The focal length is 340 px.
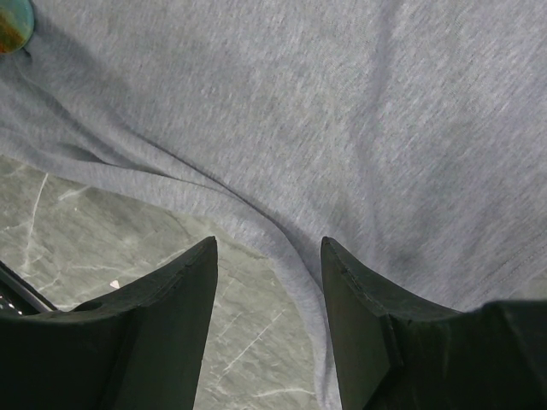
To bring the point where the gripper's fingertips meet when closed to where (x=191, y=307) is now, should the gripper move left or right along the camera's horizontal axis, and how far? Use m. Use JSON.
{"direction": "left", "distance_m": 0.022}

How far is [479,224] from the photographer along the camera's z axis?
7.55 inches

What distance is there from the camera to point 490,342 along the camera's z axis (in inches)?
1.34

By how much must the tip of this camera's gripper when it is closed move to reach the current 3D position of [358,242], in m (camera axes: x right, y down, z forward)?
(0.055, 0.006, 0.063)

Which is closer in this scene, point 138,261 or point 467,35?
point 467,35

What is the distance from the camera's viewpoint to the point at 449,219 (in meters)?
0.195

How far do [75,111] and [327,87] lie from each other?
0.570ft

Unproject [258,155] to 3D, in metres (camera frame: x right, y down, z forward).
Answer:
(-0.013, -0.030, 0.209)

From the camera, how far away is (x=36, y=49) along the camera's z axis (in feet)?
0.727

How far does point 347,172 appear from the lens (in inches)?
7.86

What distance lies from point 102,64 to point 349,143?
16.4 centimetres

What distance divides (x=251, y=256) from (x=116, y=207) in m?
0.109

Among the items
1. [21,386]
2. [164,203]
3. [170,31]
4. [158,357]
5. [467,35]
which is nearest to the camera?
[21,386]

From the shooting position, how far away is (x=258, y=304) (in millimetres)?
249

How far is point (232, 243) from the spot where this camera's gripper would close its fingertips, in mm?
91

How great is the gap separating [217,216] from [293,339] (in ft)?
0.360

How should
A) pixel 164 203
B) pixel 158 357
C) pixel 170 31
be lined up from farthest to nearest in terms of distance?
pixel 164 203 → pixel 170 31 → pixel 158 357

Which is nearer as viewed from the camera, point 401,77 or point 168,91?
point 401,77

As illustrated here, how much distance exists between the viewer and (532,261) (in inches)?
7.54

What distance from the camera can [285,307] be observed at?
24.3 centimetres

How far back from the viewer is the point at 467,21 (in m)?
0.161

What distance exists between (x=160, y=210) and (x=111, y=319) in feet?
0.621

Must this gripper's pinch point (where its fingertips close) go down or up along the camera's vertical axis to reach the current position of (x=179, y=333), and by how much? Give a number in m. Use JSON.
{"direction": "down", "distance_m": 0.018}

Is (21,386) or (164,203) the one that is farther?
(164,203)

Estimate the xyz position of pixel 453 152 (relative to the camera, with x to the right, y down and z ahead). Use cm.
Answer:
(9.4, -2.8, 18.2)

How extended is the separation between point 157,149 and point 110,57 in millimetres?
63

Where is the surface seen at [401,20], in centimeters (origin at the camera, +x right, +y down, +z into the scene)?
(6.1, -9.2, 16.7)
